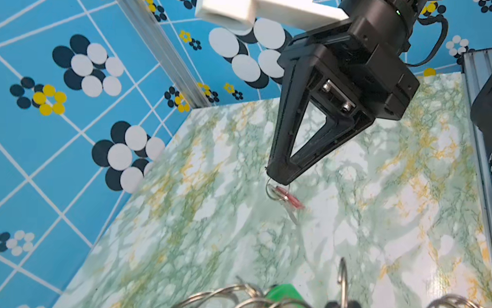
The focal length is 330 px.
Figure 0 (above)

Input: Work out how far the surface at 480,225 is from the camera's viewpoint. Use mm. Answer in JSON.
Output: {"result_mm": 382}
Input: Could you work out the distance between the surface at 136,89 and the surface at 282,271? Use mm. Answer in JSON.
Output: {"result_mm": 577}
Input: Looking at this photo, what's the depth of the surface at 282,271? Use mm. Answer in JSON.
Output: {"result_mm": 502}
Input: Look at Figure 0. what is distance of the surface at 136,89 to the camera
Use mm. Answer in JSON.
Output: {"result_mm": 883}
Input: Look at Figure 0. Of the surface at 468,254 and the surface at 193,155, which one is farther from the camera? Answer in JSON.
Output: {"result": "surface at 193,155"}
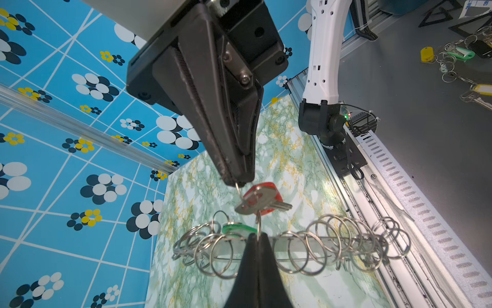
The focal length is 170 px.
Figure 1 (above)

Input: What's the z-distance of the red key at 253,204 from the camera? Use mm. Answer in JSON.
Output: {"result_mm": 98}
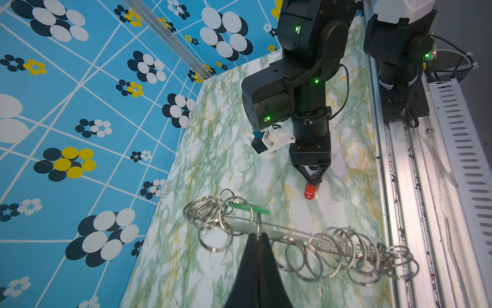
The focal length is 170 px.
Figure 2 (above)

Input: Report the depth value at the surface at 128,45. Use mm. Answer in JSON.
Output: {"result_mm": 640}
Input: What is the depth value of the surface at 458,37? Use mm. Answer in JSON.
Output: {"result_mm": 346}
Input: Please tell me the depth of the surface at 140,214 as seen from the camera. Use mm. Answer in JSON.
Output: {"result_mm": 641}
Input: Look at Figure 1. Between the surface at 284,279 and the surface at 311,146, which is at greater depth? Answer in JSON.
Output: {"result": "surface at 311,146"}
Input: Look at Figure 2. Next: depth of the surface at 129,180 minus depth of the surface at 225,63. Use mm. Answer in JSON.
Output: {"result_mm": -234}
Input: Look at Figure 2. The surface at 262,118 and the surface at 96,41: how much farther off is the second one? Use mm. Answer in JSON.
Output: {"result_mm": 342}
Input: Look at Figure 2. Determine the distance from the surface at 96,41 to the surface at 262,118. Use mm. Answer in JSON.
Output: {"result_mm": 695}
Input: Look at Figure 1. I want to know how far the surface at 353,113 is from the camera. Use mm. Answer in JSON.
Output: {"result_mm": 473}
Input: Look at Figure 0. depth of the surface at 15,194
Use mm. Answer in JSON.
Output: {"result_mm": 696}
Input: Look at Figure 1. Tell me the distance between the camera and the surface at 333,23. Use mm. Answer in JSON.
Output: {"result_mm": 308}
